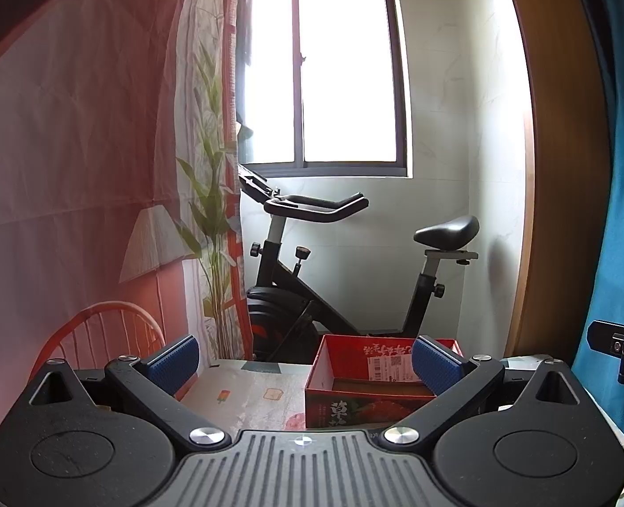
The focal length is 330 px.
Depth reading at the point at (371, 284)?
58.1 inches
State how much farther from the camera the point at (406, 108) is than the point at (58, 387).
50.9 inches
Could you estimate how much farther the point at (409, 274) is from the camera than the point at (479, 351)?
10.6 inches
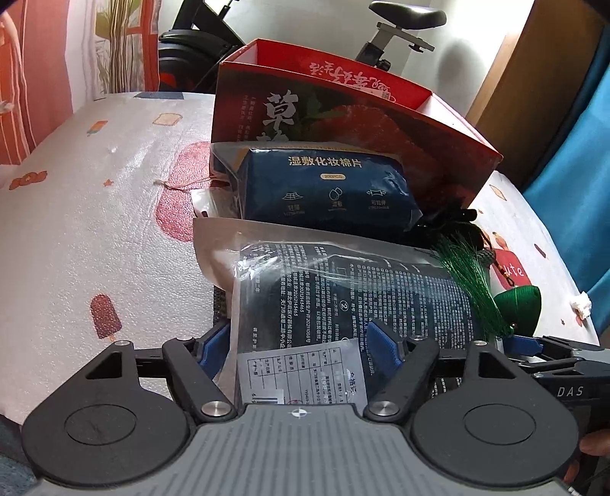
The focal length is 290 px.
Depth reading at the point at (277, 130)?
9.5 inches
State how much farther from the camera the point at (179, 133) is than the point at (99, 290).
6.3 inches
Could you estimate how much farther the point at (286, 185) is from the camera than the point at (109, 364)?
4.5 inches
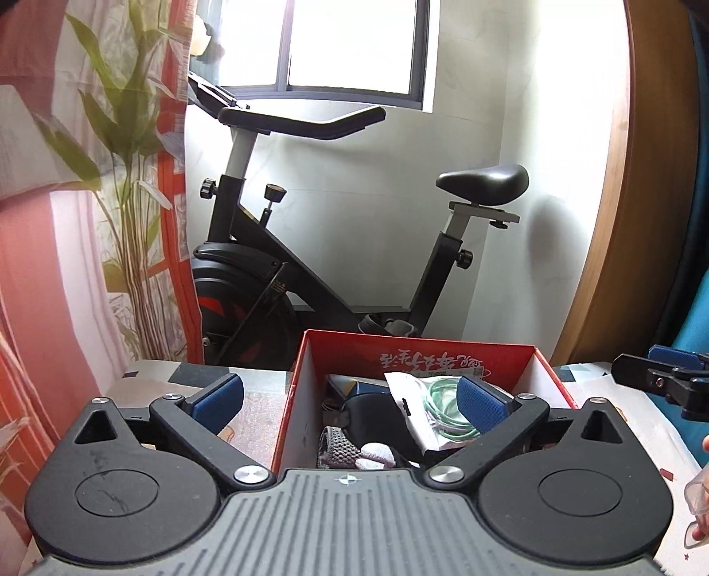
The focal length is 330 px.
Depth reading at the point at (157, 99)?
17.1 inches
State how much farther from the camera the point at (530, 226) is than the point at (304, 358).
19.1 inches
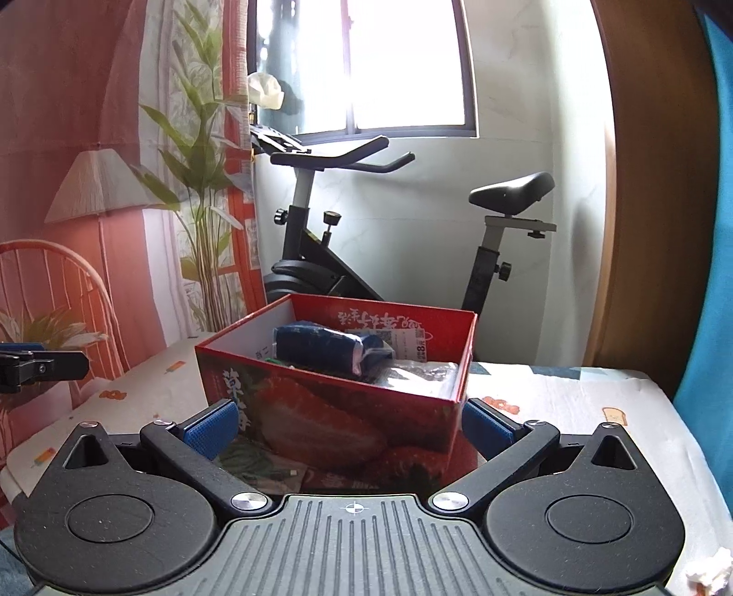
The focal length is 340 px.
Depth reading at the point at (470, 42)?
34.2 inches
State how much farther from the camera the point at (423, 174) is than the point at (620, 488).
41.9 inches
